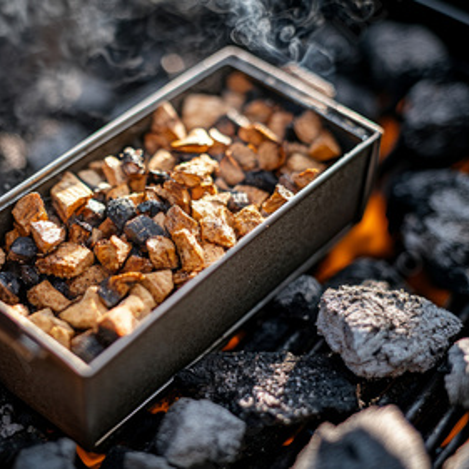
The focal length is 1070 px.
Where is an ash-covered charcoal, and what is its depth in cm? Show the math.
Position in the image: (271, 386)
Endpoints: (176, 378), (354, 394)
Size in pixels = √((354 - 176)² + (394 - 378)²) = 179 px
Actual size ≈ 7.1 cm
Depth = focal length × actual size / size in pixels = 1070 × 7.1 / 179 = 42.4 cm
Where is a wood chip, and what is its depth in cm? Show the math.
Position in the image: (65, 261)
Endpoints: (37, 267), (92, 254)
Size in pixels = √((92 - 37)² + (267 - 254)²) = 57 px
Actual size ≈ 2.2 cm
Depth = focal length × actual size / size in pixels = 1070 × 2.2 / 57 = 41.3 cm
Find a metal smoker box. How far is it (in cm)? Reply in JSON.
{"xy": [186, 307], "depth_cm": 40.7}
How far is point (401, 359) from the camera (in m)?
0.416
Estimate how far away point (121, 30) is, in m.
0.601
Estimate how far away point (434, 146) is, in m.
0.514
